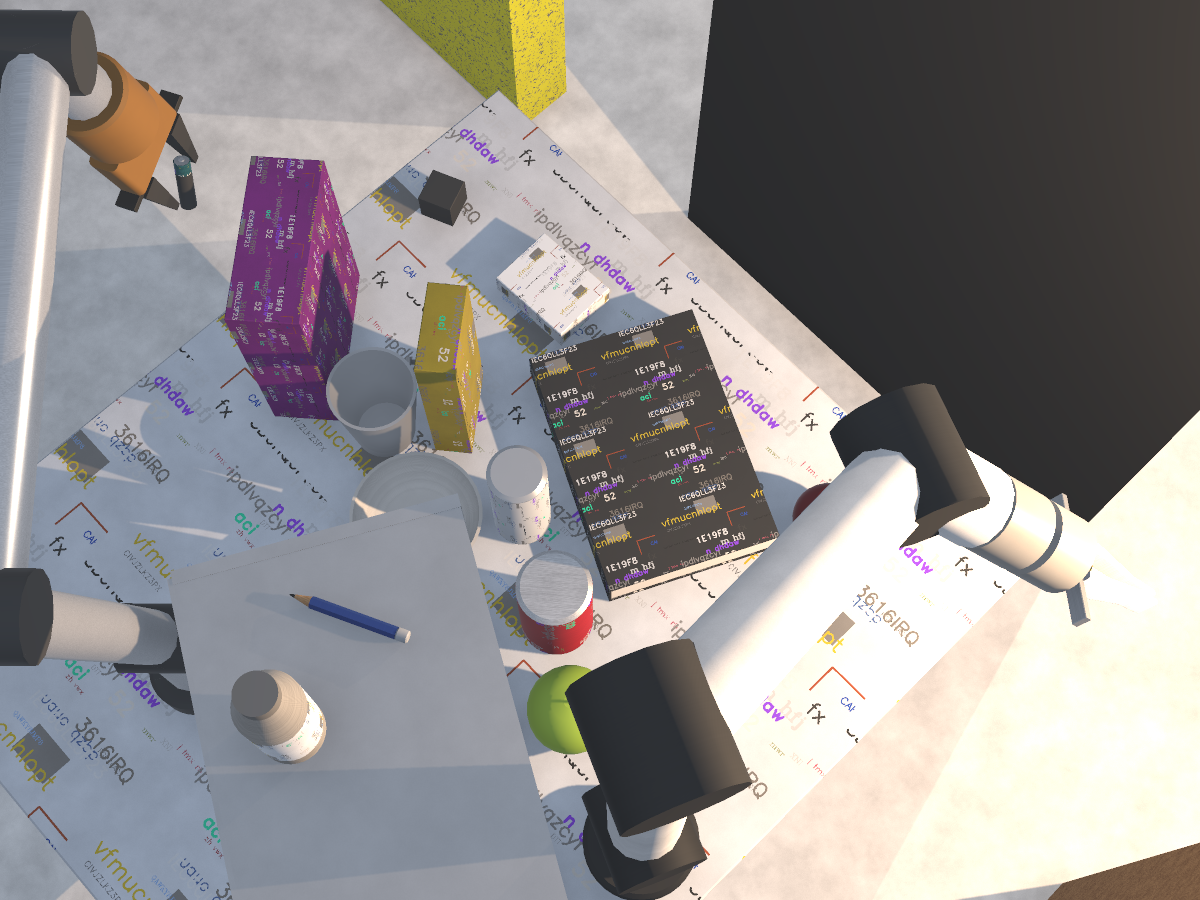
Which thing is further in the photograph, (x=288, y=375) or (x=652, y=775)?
(x=288, y=375)

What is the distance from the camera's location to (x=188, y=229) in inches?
95.75

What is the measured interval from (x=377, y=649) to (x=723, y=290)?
1338 millimetres

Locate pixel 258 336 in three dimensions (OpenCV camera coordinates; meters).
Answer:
(-0.289, -0.096, 1.350)

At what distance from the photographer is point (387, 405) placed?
153.3 cm

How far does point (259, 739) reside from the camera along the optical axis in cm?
104.9

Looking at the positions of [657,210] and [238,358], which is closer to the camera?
[238,358]

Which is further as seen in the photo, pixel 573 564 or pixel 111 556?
pixel 111 556

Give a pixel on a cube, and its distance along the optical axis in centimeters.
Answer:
(442, 197), 157.5 centimeters

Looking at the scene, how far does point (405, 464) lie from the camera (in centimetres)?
149.6

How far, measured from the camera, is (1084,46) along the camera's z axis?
145.9cm

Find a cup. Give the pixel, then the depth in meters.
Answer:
(375,399), 1.525 meters

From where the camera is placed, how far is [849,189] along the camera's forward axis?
6.519 ft

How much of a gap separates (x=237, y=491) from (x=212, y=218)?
3.414 ft

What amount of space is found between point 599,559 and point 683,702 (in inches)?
24.10

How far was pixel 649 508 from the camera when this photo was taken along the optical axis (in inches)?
57.76

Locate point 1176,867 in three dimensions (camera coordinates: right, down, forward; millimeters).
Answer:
(588, 426, 1630)

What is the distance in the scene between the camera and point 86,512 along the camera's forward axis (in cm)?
150.0

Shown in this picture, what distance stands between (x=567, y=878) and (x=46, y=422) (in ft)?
4.215
